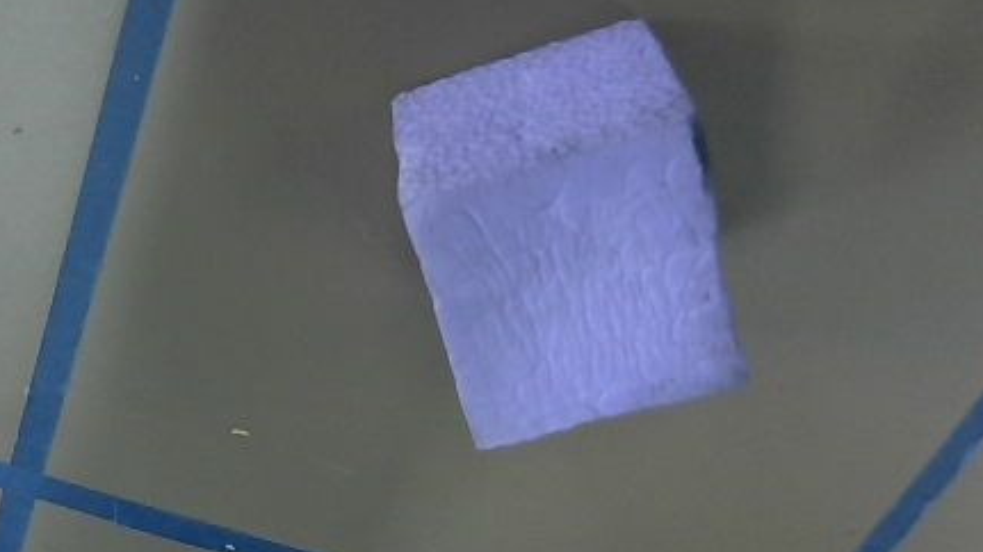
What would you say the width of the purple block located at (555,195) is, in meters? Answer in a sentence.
That'd be about 0.053 m.
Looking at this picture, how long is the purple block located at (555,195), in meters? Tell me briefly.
Estimated 0.080 m.
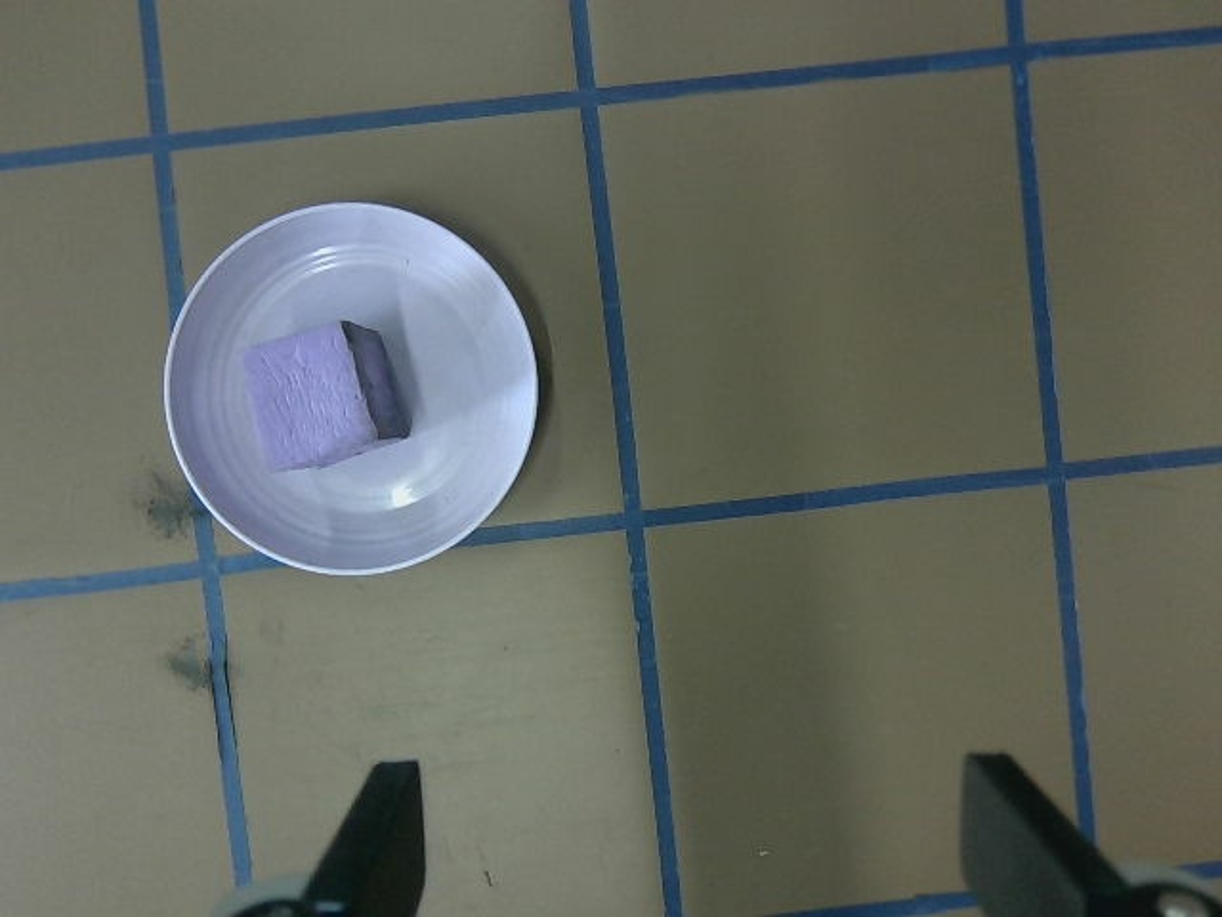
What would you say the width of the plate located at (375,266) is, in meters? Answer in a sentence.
That'd be about 0.197 m.
